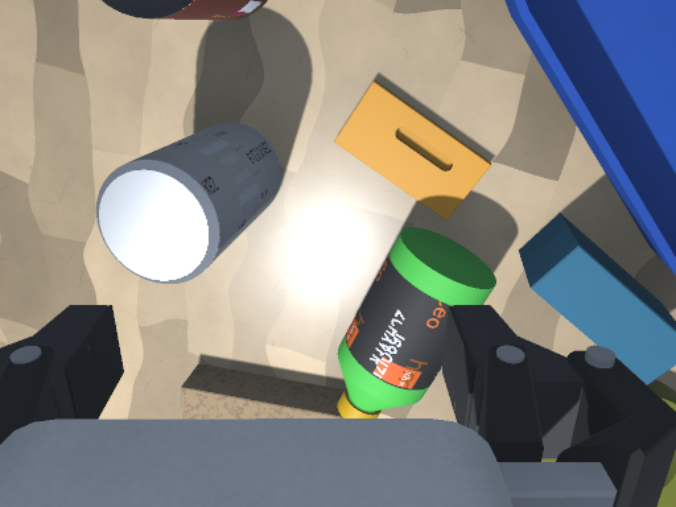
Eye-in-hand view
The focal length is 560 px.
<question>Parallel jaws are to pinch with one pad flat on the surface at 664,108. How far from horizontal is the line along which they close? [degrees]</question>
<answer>Approx. 90°</answer>
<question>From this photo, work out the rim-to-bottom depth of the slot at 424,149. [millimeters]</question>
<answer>Approx. 6 mm</answer>
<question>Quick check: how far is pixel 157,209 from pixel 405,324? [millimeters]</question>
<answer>Approx. 157 mm</answer>
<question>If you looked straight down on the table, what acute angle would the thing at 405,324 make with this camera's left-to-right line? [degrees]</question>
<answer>Approx. 66°</answer>
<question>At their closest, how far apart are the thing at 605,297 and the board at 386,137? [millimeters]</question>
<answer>Approx. 52 mm</answer>
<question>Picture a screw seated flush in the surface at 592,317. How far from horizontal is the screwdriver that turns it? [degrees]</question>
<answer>Approx. 90°</answer>
